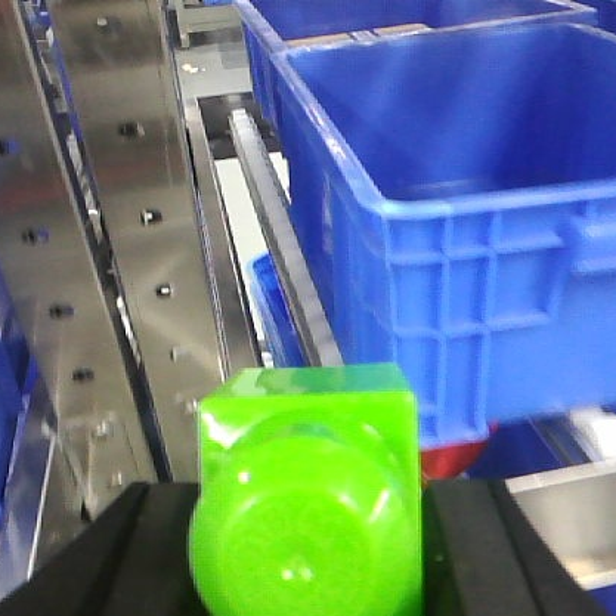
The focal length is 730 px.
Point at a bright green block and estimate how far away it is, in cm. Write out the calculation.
Location: (308, 516)
Opposite edges: (190, 541), (419, 535)
Size in pixels = √((419 − 190)² + (541 − 535)²) = 229 px
True size ≈ 2.9 cm
Distance from the camera = focal length × true size ÷ size in pixels = 730 × 2.9 ÷ 229 = 9.2 cm
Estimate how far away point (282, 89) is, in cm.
65.1
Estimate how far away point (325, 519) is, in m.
0.090
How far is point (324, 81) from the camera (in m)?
0.726
